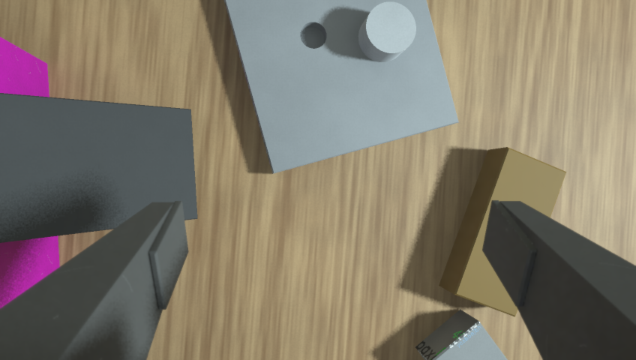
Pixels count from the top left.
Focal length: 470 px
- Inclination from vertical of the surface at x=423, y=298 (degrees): 90
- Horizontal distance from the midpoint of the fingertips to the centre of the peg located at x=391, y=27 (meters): 0.099
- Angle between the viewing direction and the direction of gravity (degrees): 8
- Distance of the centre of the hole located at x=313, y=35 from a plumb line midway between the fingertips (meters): 0.089
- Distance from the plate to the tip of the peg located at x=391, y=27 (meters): 0.018
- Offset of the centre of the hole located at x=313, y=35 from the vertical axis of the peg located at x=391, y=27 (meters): 0.037
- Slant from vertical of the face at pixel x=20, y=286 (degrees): 0
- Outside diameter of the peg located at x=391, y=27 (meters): 0.026
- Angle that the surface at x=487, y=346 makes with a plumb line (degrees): 90
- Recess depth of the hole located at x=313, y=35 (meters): 0.008
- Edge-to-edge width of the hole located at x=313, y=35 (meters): 0.014
